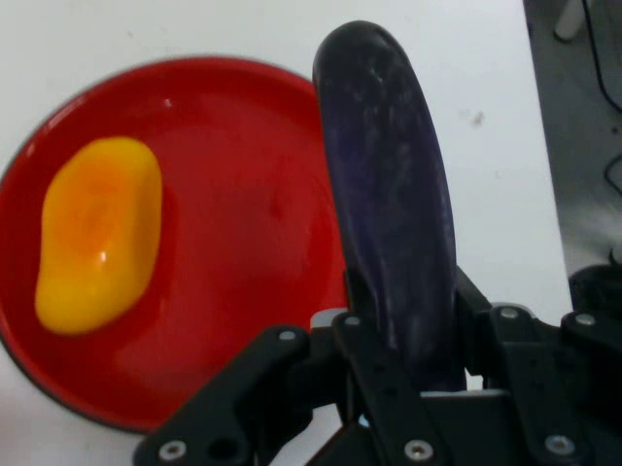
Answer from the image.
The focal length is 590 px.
How big is the yellow mango along its longest side? (in centimetres) Format: JSON
Answer: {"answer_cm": 11.4}
Estimate depth: the dark purple eggplant. (in centimetres) Format: JSON
Answer: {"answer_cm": 17.7}
Kindly provide the distance between the dark purple eggplant near (390, 194) and the yellow mango near (97, 234). (in centimetres) Format: JSON
Answer: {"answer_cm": 20.6}
How far into the scene is the yellow mango, counting from the camera? (in centimetres) Format: JSON
Answer: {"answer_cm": 32.6}
